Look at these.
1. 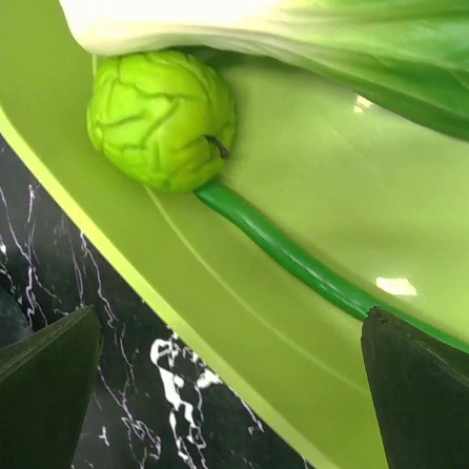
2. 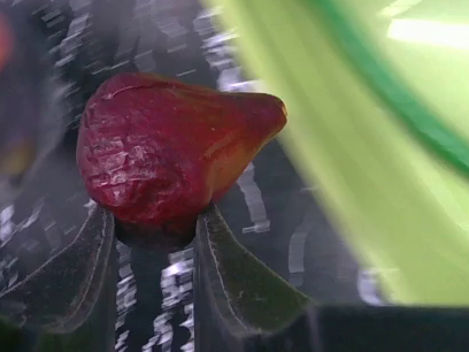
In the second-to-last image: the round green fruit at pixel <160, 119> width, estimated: 7.2 cm
